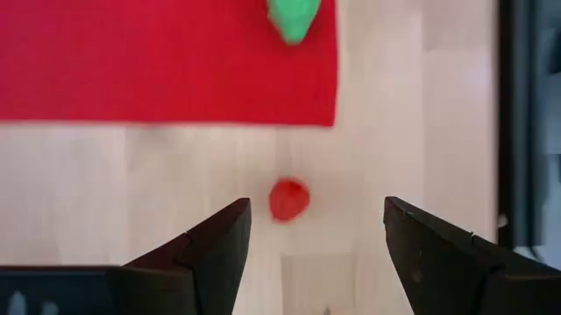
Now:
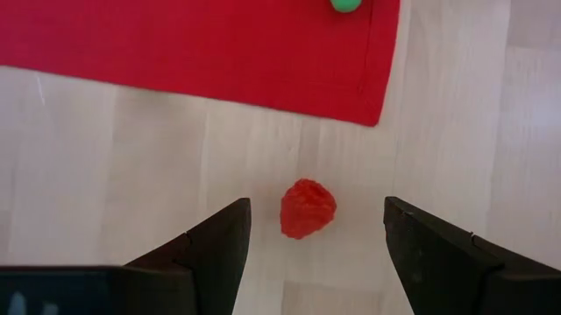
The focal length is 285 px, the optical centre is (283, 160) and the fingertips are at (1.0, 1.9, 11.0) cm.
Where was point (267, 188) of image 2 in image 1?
[255, 184]
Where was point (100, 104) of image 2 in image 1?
[110, 142]
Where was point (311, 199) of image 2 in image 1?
[293, 192]
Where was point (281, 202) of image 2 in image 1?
[269, 197]
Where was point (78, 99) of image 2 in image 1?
[89, 141]
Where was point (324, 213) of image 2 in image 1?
[302, 199]
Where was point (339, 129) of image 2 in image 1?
[304, 134]
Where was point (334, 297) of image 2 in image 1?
[318, 260]
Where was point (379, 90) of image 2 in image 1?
[331, 99]
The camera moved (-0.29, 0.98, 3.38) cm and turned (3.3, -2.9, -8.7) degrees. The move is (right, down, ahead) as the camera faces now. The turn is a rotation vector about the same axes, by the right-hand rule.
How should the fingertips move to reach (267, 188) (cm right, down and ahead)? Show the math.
Same point in image 1: (255, 184)
Lens distortion: small
With the camera's turn undone = (255, 184) rotated by (-3.3, 2.9, 8.7) degrees = (265, 197)
Disparity in y = 197 - 188 = 9 px, too small to triangulate
Estimated depth ~ 12.1 cm
Right of the camera = (x - centre x) * depth / focal length = (267 - 283) * 12.1 / 285 = -0.7 cm
Down from the camera = (y - centre y) * depth / focal length = (188 - 160) * 12.1 / 285 = 1.2 cm
From the fingertips = (right, down, depth) - fingertips = (-0.7, 1.2, 12.1) - (1.0, 1.9, 11.0) = (-1.7, -0.7, 1.1) cm
If I closed now, would that point be between the fingertips? maybe
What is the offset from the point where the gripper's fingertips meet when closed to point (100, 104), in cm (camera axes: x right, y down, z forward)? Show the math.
Same point in image 1: (110, 142)
Lens distortion: small
With the camera's turn undone = (110, 142) rotated by (-3.3, 2.9, 8.7) degrees = (133, 135)
Disparity in x = 133 - 100 = 33 px
Pixels from centre = 133 - 283 = -150 px
Depth = (focal length * move right - pixels from centre * move ahead) / disparity = (285 * (-0.29) - (-150) * 3.38) / 33 = (-82.65 - (-507)) / 33 = 424.35 / 33 = 12.9 cm
Right of the camera = (x - centre x) * depth / focal length = (100 - 283) * 12.9 / 285 = -8.3 cm
Down from the camera = (y - centre y) * depth / focal length = (104 - 160) * 12.9 / 285 = -2.5 cm
From the fingertips = (right, down, depth) - fingertips = (-8.3, -2.5, 12.9) - (1.0, 1.9, 11.0) = (-9.3, -4.4, 1.9) cm
If I closed now, would that point be between the fingertips? no
